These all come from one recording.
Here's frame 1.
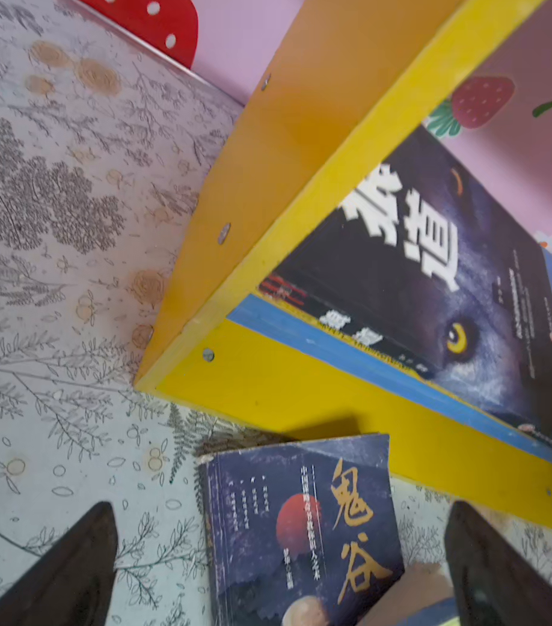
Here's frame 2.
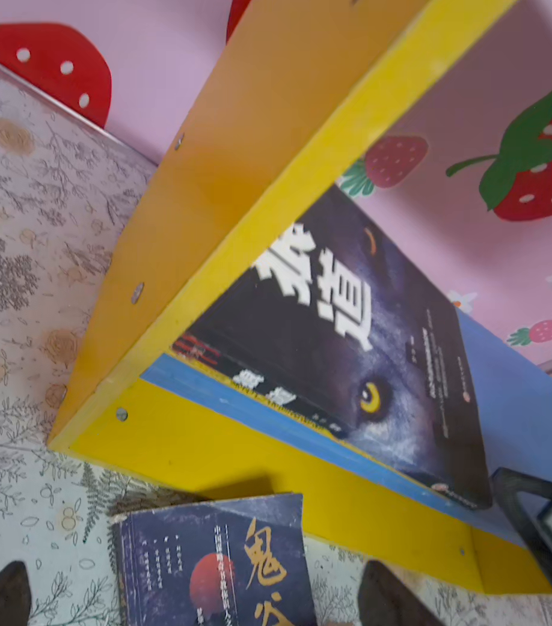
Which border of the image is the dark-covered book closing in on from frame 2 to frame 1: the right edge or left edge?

right edge

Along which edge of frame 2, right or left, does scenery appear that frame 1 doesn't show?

right

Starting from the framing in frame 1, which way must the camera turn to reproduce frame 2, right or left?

right

